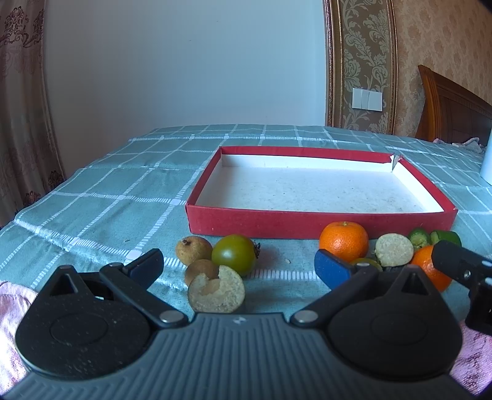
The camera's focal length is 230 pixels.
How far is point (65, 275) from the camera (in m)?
0.072
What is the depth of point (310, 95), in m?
0.846
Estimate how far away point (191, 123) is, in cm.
87.2
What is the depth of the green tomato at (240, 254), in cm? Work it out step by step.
Actual span ≈ 3.2 cm
Opposite edges: (216, 243), (255, 261)
Apparent span = √((255 − 216)² + (261 − 243)²) = 43 px
Distance = focal length × actual span / apparent span = 230 × 3.2 / 43 = 17.1 cm
